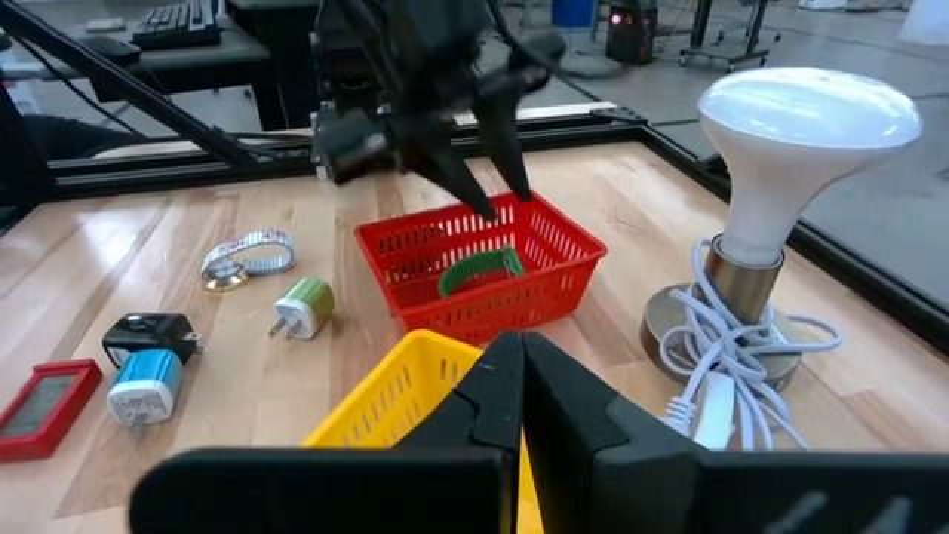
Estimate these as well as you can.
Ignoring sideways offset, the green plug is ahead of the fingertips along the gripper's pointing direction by 20.3cm.
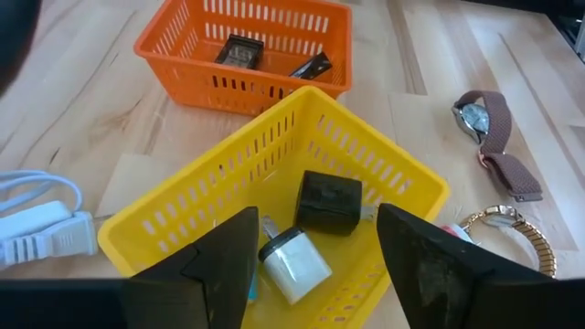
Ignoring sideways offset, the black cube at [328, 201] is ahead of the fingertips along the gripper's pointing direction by 6.7cm.
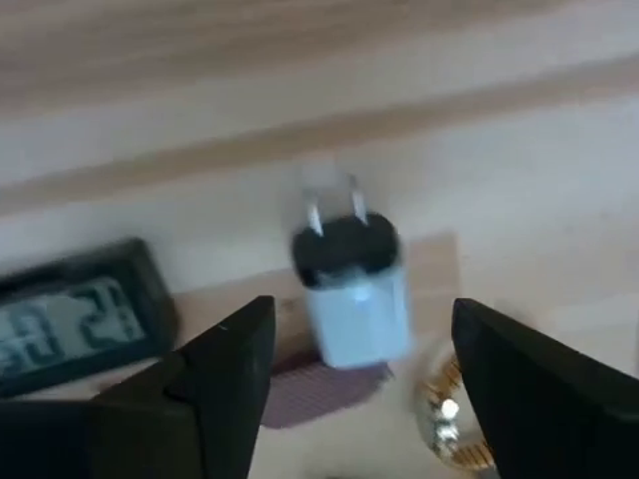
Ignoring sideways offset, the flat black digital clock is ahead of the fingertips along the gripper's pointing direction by 0.9cm.
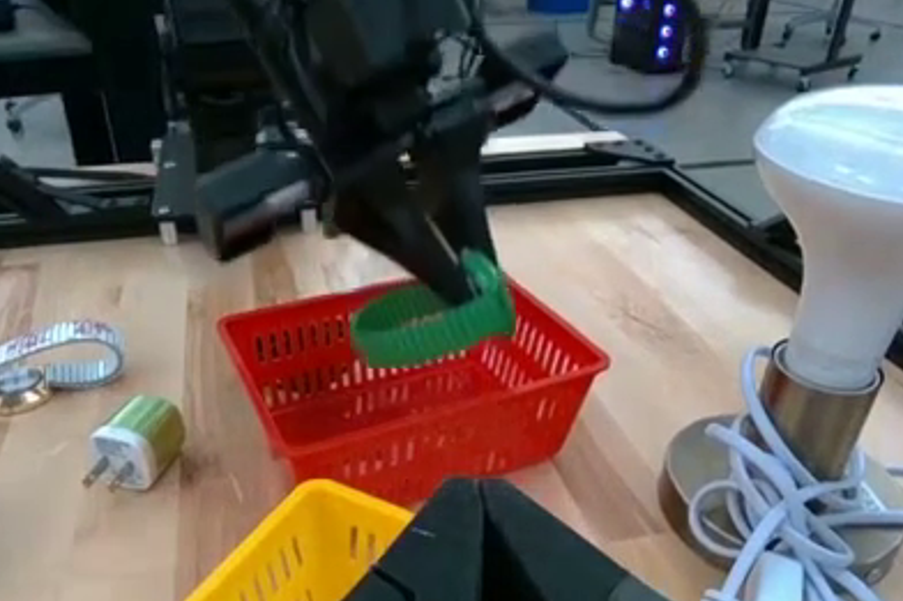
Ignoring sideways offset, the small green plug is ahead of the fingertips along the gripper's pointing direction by 20.4cm.
